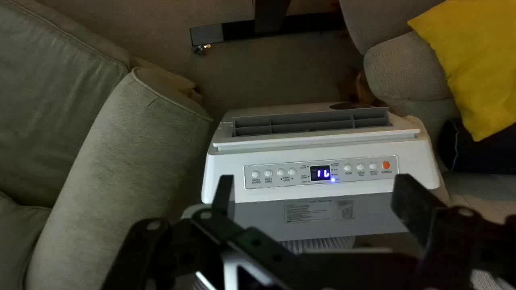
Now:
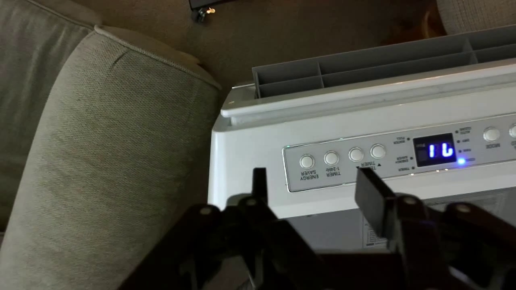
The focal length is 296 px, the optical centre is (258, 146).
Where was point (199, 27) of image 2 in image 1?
[197, 57]
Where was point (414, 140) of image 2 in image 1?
[310, 167]
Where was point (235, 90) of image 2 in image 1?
[221, 125]
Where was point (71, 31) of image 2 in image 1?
[106, 65]
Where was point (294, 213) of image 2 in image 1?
[247, 200]
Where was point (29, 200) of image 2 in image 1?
[83, 184]
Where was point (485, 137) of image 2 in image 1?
[345, 168]
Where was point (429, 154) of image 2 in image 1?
[317, 174]
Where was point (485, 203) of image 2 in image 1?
[347, 202]
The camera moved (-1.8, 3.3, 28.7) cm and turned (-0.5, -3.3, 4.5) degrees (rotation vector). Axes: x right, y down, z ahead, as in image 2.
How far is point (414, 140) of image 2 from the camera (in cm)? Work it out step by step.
Match in image 1: (310, 167)
Lens distortion: small
With the camera's turn undone = (310, 167) rotated by (0.5, 3.3, -4.5) degrees = (329, 160)
Parallax in x = 329 − 414 = -85 px
Pixels from centre = 329 − 258 = 71 px
Depth = (focal length × move right − pixels from centre × move ahead) / parallax = (296 × (-1.8) − 71 × 28.7) / (-85) = (-532.8 − 2037.7) / (-85) = -2570.5 / (-85) = 30.2 cm
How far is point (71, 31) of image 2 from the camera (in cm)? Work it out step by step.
Match in image 1: (106, 65)
Lens distortion: small
With the camera's turn undone = (106, 65) rotated by (0.5, 3.3, -4.5) degrees = (121, 76)
Parallax in x = 121 − 71 = 50 px
Pixels from centre = 121 − 258 = -137 px
Depth = (focal length × move right − pixels from centre × move ahead) / parallax = (296 × (-1.8) − (-137) × 28.7) / 50 = (-532.8 − (-3931.9)) / 50 = 3399.1 / 50 = 68.0 cm
